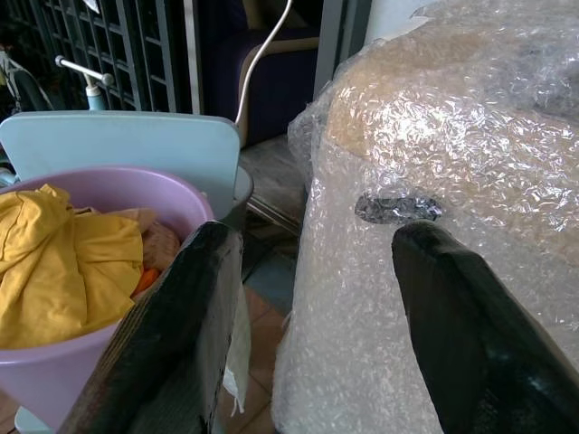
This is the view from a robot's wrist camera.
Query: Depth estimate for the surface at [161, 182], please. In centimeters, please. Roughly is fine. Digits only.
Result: 55
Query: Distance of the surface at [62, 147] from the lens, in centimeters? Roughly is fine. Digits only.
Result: 59
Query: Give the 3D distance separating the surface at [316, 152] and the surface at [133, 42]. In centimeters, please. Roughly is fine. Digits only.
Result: 127
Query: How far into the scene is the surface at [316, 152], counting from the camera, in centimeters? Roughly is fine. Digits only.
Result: 26
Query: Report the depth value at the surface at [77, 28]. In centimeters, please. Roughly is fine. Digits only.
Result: 148
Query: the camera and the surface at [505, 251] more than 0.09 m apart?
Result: yes
